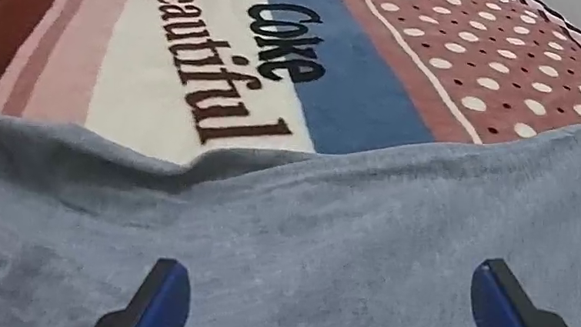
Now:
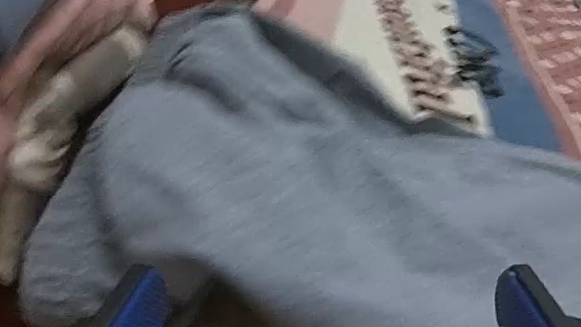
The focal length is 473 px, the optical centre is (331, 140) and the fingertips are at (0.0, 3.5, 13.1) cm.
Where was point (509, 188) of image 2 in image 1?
[335, 226]
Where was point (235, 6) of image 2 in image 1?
out of view
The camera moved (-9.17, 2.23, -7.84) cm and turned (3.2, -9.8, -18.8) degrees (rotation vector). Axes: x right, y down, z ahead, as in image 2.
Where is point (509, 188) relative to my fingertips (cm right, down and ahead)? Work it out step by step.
Same point in image 1: (335, 226)
Lens distortion: too large to triangulate
Depth: about 29.0 cm
Right of the camera: about 11.5 cm
Down from the camera: about 3.2 cm
Offset = (right, down, depth) - fingertips = (11.5, 3.2, 29.0) - (0.0, 3.5, 13.1) = (11.5, -0.3, 15.9) cm
Between the fingers? no
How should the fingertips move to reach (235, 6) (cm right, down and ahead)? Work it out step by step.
Same point in image 1: out of view, so can't triangulate
Depth: about 27.2 cm
Right of the camera: about -5.8 cm
Down from the camera: about -8.0 cm
Offset = (right, down, depth) - fingertips = (-5.8, -8.0, 27.2) - (0.0, 3.5, 13.1) = (-5.8, -11.5, 14.1) cm
Between the fingers? no
